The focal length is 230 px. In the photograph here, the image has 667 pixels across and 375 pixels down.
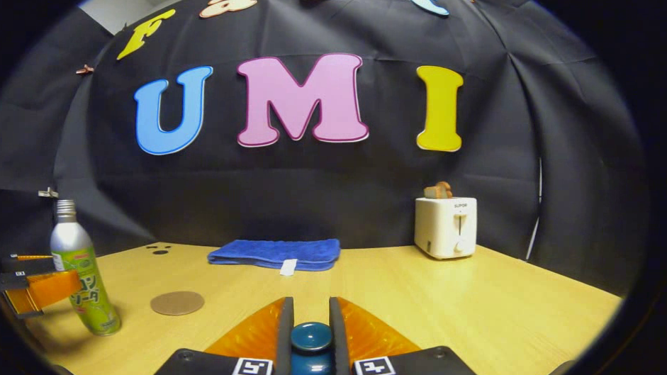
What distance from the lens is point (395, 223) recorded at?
2.306ft

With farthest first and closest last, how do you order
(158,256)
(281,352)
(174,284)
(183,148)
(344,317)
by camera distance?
(183,148) → (158,256) → (174,284) → (344,317) → (281,352)

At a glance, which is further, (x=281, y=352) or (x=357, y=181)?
(x=357, y=181)

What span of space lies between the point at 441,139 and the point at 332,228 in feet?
1.523

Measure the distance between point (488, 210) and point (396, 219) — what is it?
309 mm

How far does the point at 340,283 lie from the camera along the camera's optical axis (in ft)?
1.370

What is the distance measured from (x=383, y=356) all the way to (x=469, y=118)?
74.9 centimetres

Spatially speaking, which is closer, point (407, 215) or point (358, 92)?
point (358, 92)

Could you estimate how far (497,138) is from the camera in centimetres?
56.3

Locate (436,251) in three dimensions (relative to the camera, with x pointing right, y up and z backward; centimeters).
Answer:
(26.3, -17.5, -50.9)

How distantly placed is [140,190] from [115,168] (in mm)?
162

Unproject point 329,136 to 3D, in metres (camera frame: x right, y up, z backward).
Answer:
(-0.010, 0.165, -0.633)

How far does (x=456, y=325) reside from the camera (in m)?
0.211

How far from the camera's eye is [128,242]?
56.2 cm

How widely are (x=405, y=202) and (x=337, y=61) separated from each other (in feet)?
1.742

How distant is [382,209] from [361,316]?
600mm

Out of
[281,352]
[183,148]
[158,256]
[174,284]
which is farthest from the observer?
[183,148]

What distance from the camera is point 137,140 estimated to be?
0.531 meters

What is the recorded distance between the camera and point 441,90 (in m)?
0.584

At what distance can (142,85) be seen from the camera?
0.491 m

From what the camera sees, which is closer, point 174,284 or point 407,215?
point 174,284

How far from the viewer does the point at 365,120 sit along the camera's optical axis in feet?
2.060

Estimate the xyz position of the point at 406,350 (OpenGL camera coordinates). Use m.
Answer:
(0.034, -0.078, -0.070)
